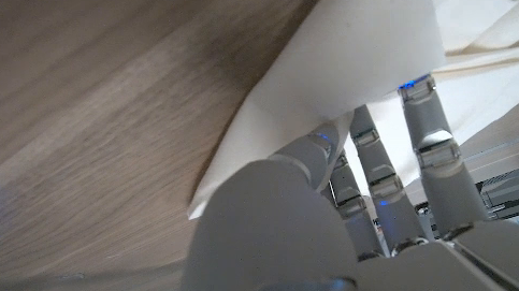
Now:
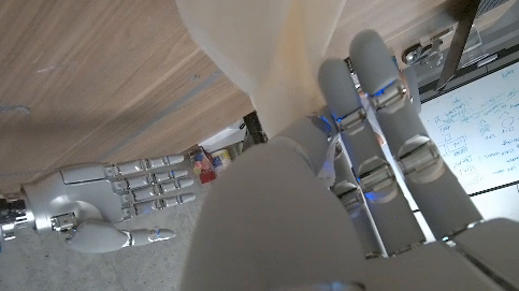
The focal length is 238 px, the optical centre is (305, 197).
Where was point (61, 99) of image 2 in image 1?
[115, 266]
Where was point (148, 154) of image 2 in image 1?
[169, 283]
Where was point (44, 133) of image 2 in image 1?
[87, 283]
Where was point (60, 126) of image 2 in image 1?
[104, 278]
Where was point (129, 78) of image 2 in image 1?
[176, 252]
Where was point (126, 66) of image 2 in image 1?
[178, 247]
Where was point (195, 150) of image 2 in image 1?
hidden
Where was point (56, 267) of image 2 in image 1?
out of view
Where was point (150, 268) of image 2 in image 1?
out of view
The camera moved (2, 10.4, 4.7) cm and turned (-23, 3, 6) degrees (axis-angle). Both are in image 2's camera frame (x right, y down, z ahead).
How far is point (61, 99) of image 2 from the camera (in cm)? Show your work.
In image 1: (115, 266)
Lens distortion: small, but non-square pixels can throw off triangulation
Depth ≈ 32.6 cm
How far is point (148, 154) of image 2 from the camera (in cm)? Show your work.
In image 1: (169, 283)
Lens distortion: small, but non-square pixels can throw off triangulation
Depth ≈ 69.6 cm
